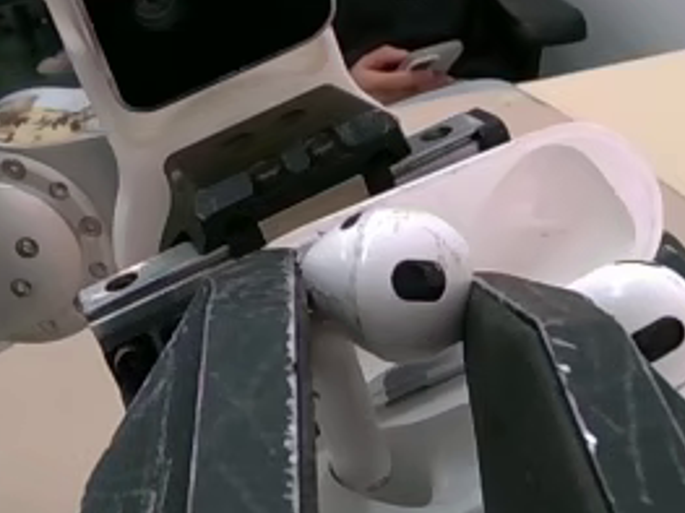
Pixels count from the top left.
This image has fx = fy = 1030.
Compare the depth of point (x=147, y=477) and the tiny glossy white stemmed earbud at (x=389, y=287); which is closer to the camera? -> point (x=147, y=477)
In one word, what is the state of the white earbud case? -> Open
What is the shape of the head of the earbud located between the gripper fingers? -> The head of the earbud is rounded, resembling a bulb.
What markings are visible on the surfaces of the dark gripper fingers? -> Pale scratches and scuffs
Quick one: depth of point (x=644, y=329)? Answer in inches. Roughly is fine. Number only. -> 4
Straight-line distance, point (x=457, y=170) to the tiny glossy white stemmed earbud at (x=389, y=287)? Answer in inches. Roughly is fine. Number only. -> 1
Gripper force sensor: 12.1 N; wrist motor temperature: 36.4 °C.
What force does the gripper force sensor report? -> The gripper force sensor reports a force of 12.1 N.
